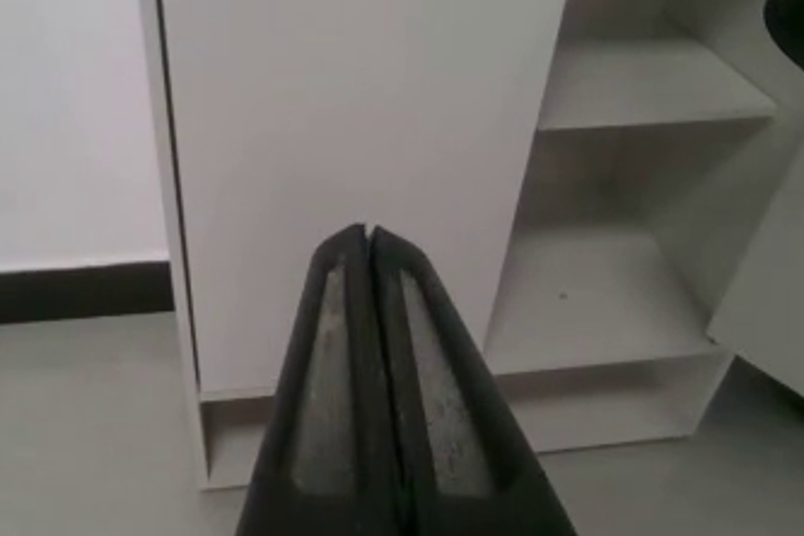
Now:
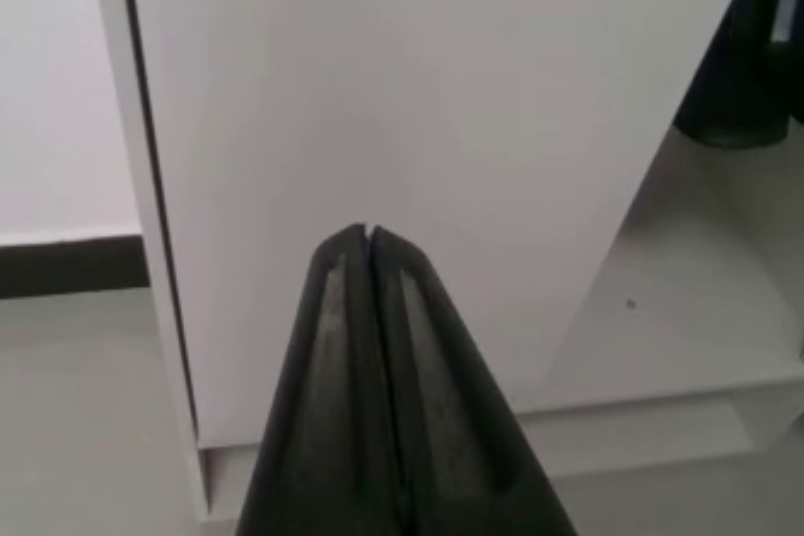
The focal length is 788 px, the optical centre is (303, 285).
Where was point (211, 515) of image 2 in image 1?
[210, 481]
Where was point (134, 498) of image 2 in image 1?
[148, 477]
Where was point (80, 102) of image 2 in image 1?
[114, 144]
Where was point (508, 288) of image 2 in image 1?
[451, 248]
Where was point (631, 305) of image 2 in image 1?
[566, 301]
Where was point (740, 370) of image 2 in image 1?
[656, 347]
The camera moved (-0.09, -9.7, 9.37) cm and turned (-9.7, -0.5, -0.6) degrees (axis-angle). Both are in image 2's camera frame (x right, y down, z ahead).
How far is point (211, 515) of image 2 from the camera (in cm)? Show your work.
Match in image 1: (210, 481)
Lens distortion: small
Corrected for the turn = (210, 481) rotated by (9.7, 0.5, 0.6) degrees = (218, 343)
Parallax in y = 343 - 515 = -172 px
Pixels from centre = 343 - 285 = 58 px
Depth = (focal length * move down - pixels from centre * move ahead) / parallax = (788 * (-9.7) - 58 * 9.37) / (-172) = (-7643.6 - 543.46) / (-172) = -8187.06 / (-172) = 47.6 cm
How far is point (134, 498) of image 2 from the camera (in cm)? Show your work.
Match in image 1: (148, 477)
Lens distortion: small
Corrected for the turn = (148, 477) rotated by (9.7, 0.5, 0.6) degrees = (158, 338)
Parallax in y = 338 - 498 = -160 px
Pixels from centre = 338 - 285 = 53 px
Depth = (focal length * move down - pixels from centre * move ahead) / parallax = (788 * (-9.7) - 53 * 9.37) / (-160) = (-7643.6 - 496.61) / (-160) = -8140.21 / (-160) = 50.9 cm
